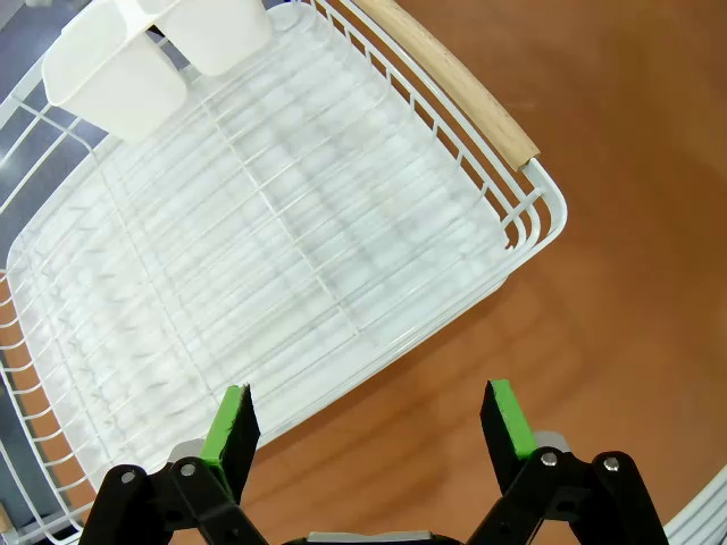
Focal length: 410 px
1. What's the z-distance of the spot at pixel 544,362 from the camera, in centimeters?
27.4 centimeters
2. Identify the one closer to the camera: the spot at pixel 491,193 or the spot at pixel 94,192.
the spot at pixel 491,193
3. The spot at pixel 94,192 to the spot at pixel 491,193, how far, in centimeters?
35.8 centimeters
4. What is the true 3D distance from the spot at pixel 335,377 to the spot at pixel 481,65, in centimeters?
27.7 centimeters
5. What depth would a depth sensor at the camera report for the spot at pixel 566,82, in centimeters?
29.5 centimeters
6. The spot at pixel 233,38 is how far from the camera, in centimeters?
24.9 centimeters
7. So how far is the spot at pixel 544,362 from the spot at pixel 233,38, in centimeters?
32.4 centimeters
